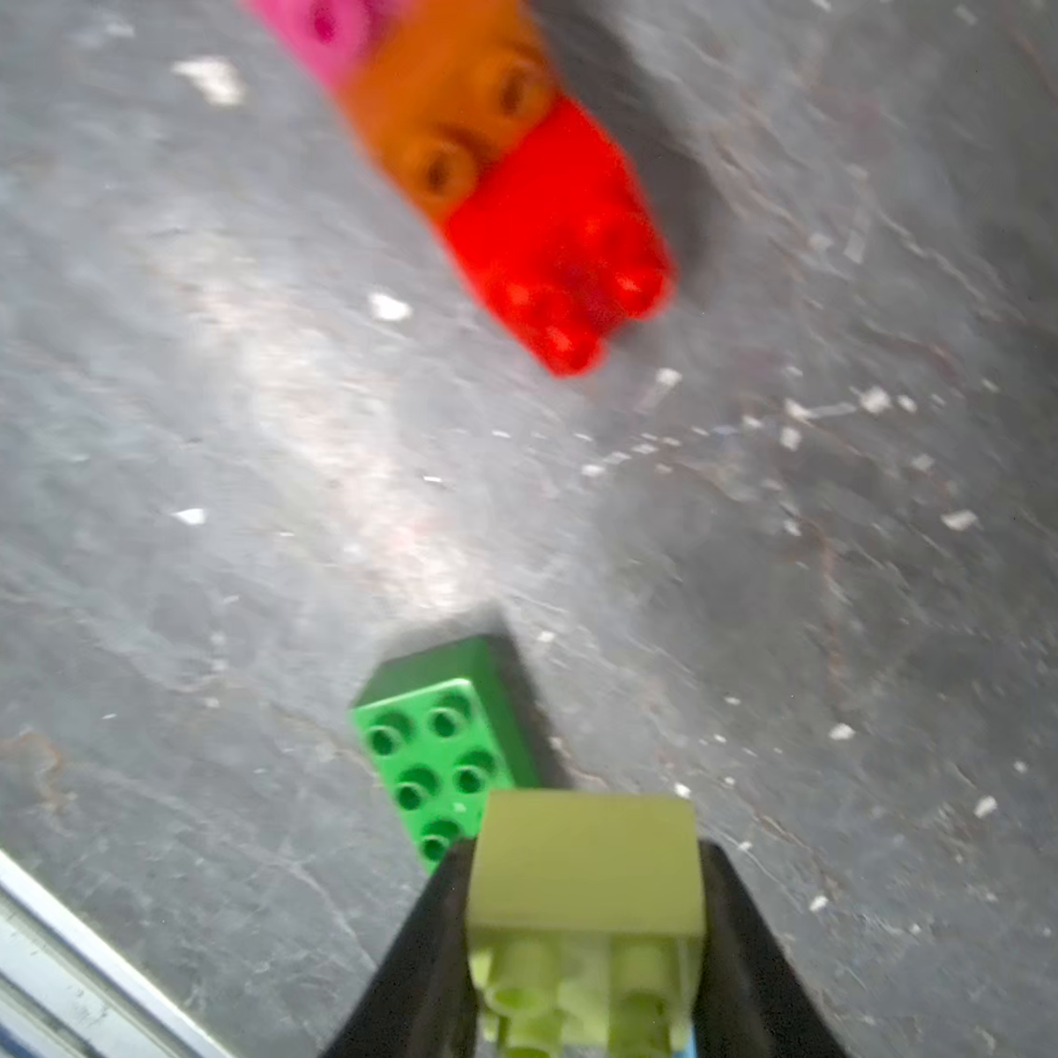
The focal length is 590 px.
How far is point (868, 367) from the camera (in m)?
0.135
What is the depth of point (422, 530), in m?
0.149
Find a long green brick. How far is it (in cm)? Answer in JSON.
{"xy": [435, 714], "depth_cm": 13.9}
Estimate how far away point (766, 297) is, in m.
0.131
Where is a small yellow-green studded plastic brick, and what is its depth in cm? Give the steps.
Position in the image: (587, 923)
Opposite edges: (466, 923), (704, 923)
Apparent size = 704 − 466 = 238 px
True size ≈ 3.1 cm
Distance from the camera = focal length × true size / apparent size = 590 × 3.1 / 238 = 7.7 cm
